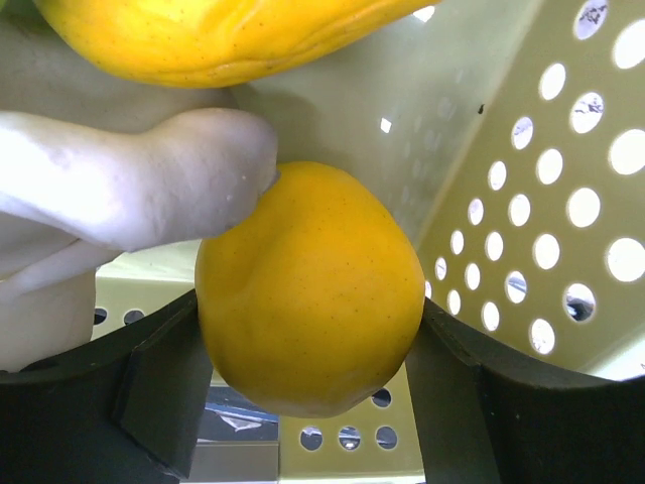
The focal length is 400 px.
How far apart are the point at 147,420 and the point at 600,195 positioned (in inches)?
4.52

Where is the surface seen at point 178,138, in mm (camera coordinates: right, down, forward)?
(-27, -20, 74)

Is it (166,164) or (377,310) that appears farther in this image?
(377,310)

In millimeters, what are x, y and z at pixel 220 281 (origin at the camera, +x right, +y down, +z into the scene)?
(-27, 9, 102)

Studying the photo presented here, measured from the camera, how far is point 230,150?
8.0cm

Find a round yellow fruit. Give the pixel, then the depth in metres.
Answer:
[306,292], 0.095 metres

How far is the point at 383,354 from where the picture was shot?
0.327 feet

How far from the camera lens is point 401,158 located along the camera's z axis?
139 millimetres

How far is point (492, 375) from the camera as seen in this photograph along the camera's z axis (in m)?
0.067

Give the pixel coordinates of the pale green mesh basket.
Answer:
[564,202]

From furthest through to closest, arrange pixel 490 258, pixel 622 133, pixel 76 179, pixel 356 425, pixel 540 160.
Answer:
pixel 356 425
pixel 490 258
pixel 540 160
pixel 622 133
pixel 76 179

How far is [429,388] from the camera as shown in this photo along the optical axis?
10.2cm

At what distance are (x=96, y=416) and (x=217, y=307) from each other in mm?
39

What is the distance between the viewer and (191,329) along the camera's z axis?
4.44 inches

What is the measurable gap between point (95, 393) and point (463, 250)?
121 mm

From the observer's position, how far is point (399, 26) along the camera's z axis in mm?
108

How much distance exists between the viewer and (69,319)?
0.296 ft

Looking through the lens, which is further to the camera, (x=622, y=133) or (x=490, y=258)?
(x=490, y=258)

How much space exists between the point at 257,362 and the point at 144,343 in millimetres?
27
